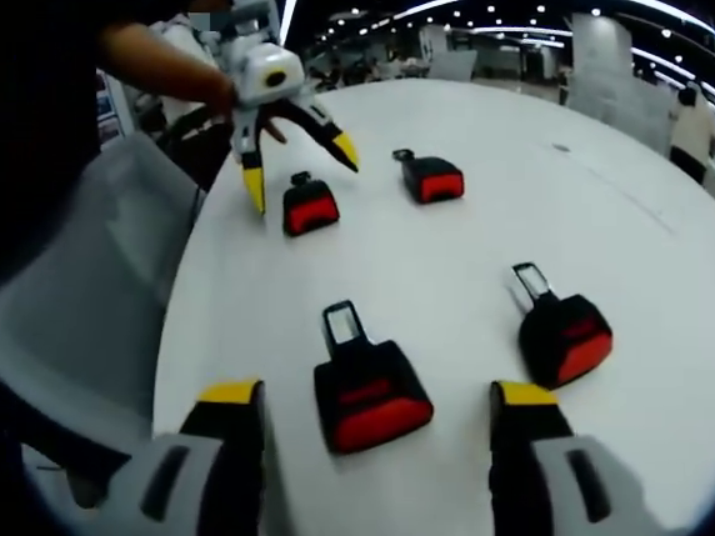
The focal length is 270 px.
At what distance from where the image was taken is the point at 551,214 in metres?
0.21

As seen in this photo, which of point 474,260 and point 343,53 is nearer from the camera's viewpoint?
point 474,260

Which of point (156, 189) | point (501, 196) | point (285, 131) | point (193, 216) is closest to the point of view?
point (501, 196)

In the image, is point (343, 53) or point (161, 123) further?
point (343, 53)

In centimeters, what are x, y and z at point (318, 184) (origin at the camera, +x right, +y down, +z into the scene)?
(-4.1, -8.6, 26.1)

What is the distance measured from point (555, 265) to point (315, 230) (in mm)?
214

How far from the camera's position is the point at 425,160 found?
0.27 meters

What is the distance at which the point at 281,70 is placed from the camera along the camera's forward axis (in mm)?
205

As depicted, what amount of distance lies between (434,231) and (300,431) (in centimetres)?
18.1

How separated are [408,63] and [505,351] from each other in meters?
6.03

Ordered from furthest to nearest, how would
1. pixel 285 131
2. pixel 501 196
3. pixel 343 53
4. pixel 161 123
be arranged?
1. pixel 343 53
2. pixel 161 123
3. pixel 285 131
4. pixel 501 196

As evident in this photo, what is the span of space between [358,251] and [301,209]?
6.5 centimetres

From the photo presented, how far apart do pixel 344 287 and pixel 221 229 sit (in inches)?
7.93

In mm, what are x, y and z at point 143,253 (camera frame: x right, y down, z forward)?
(-267, -19, 247)

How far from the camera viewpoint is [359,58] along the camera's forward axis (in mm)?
4530

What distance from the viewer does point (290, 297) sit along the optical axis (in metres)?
0.19

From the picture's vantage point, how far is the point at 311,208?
22.9cm

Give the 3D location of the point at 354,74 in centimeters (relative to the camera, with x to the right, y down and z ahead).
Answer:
(-10.9, -426.8, 467.1)

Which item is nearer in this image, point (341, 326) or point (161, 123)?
point (341, 326)

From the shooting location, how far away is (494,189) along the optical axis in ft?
0.82

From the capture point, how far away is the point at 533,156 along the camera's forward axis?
1.002 feet

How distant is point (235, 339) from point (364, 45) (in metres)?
6.60

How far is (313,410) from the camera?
128 mm
